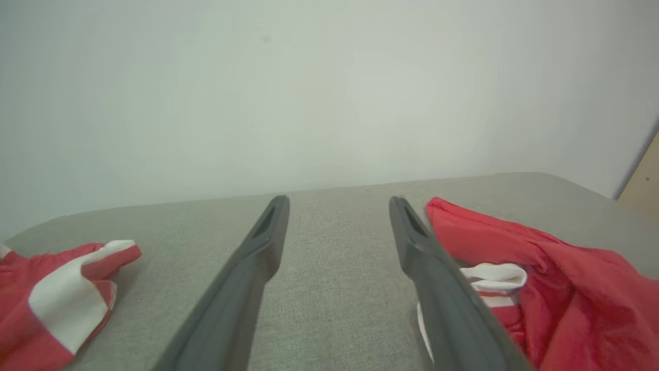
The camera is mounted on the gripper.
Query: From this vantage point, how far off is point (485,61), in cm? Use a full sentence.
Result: The distance between the lens and point (485,61) is 60.6 cm.
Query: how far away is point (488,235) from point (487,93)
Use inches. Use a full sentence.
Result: As the crow flies, point (487,93) to point (488,235) is 22.3 in.
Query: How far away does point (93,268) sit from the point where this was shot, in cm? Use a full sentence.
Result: The z-distance from the camera to point (93,268) is 18.0 cm.
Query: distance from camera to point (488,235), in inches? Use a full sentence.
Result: Point (488,235) sits 9.6 in from the camera.
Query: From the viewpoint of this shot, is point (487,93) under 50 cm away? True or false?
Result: false
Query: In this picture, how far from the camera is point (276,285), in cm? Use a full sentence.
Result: Seen from the camera, point (276,285) lies at a depth of 24.1 cm.
